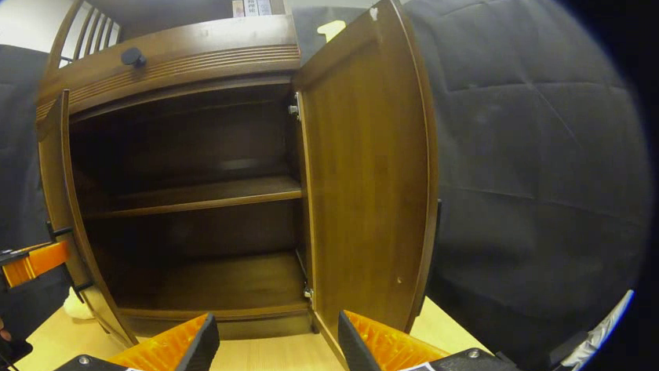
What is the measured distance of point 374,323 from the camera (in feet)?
0.40

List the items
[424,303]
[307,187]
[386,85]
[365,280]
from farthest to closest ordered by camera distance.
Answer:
1. [424,303]
2. [307,187]
3. [365,280]
4. [386,85]

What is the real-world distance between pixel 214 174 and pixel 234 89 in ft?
1.10

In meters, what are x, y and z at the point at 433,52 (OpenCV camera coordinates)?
(0.417, -0.559, 0.757)

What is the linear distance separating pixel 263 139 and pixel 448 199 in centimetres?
63.5

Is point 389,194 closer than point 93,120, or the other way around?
point 389,194

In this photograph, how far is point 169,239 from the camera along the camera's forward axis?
623mm

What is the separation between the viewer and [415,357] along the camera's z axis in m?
0.08

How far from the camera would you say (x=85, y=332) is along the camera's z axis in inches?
11.85

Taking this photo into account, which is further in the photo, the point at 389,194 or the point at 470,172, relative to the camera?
the point at 470,172

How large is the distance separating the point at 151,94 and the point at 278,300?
506 millimetres

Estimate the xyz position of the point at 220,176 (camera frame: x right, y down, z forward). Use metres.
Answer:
(-0.282, -0.031, 0.613)

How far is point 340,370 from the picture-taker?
35.4 cm

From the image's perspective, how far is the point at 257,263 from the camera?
63.5 centimetres

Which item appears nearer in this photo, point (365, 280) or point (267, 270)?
point (365, 280)

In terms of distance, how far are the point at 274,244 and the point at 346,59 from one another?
63.5 cm

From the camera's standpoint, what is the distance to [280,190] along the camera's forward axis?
408 millimetres

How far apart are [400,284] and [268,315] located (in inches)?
14.70

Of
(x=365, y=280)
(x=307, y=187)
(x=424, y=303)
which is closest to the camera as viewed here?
(x=365, y=280)

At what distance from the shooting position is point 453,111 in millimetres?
750

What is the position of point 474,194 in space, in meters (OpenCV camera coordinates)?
(0.464, 0.022, 0.703)

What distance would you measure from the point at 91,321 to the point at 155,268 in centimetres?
30.2

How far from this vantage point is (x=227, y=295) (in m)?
0.48
